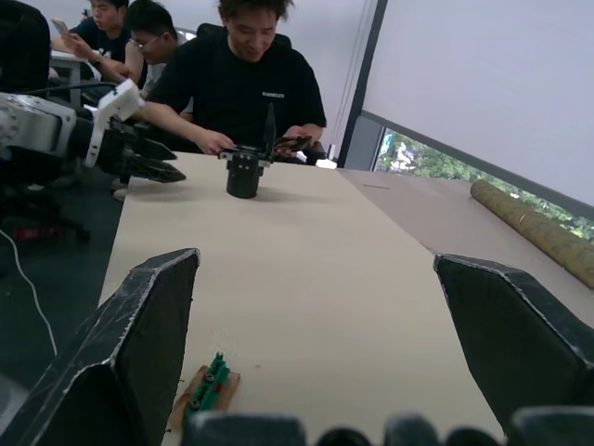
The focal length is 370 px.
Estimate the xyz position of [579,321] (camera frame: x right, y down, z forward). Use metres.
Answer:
(0.049, 0.017, 0.062)

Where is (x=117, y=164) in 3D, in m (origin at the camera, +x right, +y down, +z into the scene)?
(-0.229, -0.074, 0.459)

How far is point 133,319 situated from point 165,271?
0.016 meters

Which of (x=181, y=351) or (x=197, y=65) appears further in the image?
(x=197, y=65)

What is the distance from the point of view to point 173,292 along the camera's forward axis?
0.262 ft

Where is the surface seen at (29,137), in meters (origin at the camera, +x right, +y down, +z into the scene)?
(-0.284, -0.091, 0.378)

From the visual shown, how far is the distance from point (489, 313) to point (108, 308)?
0.077 meters

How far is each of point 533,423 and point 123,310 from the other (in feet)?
0.223

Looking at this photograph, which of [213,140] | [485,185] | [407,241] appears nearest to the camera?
[407,241]

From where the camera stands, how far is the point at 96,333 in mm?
61

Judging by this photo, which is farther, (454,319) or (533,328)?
(454,319)

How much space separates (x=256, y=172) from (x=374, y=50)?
3.558ft

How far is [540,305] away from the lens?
2.61 inches

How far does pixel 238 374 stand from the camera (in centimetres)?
24.8

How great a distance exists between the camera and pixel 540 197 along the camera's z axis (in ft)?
2.626

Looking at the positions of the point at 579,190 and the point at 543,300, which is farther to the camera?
the point at 579,190

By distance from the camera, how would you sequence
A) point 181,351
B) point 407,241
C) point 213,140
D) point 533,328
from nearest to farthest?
point 533,328
point 181,351
point 407,241
point 213,140

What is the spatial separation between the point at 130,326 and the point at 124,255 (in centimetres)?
32.3

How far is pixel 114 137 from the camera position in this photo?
1.468 feet

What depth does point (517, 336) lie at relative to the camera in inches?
2.76

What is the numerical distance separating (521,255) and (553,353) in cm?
53.1

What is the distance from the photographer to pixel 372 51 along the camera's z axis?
1.369 metres

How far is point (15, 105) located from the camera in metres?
0.366
